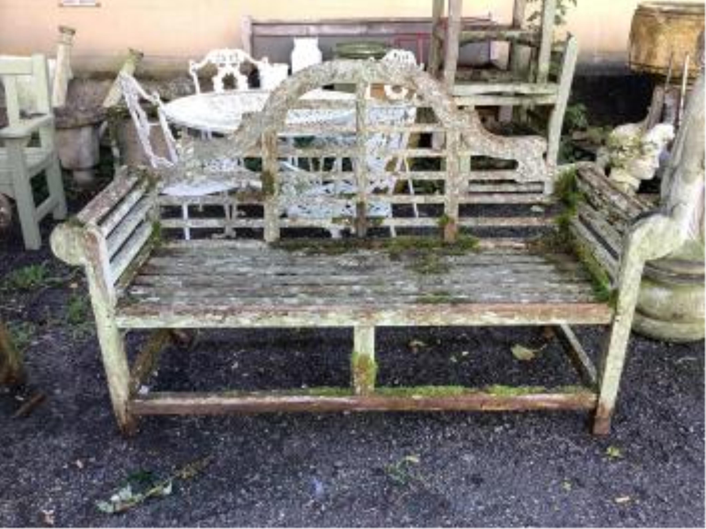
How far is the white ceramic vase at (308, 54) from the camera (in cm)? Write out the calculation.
Edges: (296, 37), (296, 72)
Actual size ~ 29.7 cm
Apparent size = 72 - 37 = 35 px
Focal length ~ 700 px
Depth = focal length * actual size / apparent size = 700 * 29.7 / 35 = 594.0 cm
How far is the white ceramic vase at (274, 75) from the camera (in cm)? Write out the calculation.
Edges: (259, 75), (288, 75)
Actual size ~ 22.9 cm
Apparent size = 288 - 259 = 29 px
Depth = focal length * actual size / apparent size = 700 * 22.9 / 29 = 552.8 cm
